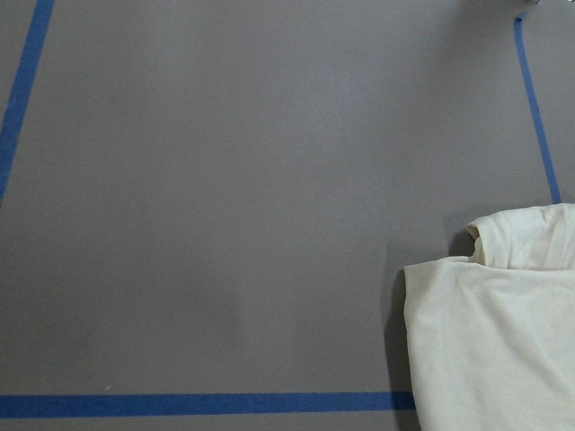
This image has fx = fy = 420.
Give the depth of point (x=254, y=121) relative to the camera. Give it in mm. 281 millimeters.
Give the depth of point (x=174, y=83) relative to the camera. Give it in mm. 272 millimeters.
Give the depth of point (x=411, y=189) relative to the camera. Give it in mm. 304 millimeters.
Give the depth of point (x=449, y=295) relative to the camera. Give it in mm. 273 millimeters.
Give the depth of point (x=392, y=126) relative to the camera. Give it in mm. 317 millimeters.
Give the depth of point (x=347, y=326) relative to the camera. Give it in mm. 254 millimeters.
